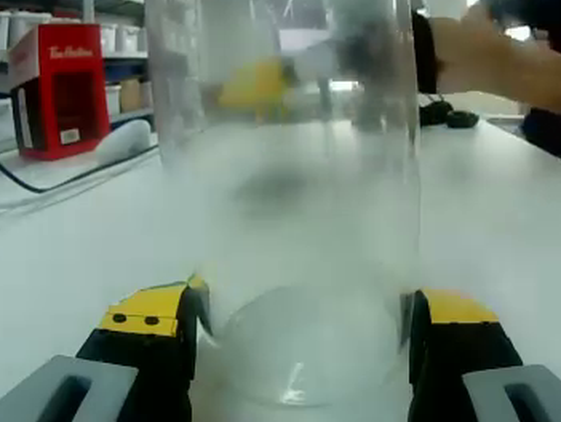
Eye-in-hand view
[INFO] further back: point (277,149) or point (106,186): Point (106,186)
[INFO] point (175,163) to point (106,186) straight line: 13 inches
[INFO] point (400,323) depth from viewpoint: 4 inches
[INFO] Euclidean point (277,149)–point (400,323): 3 inches
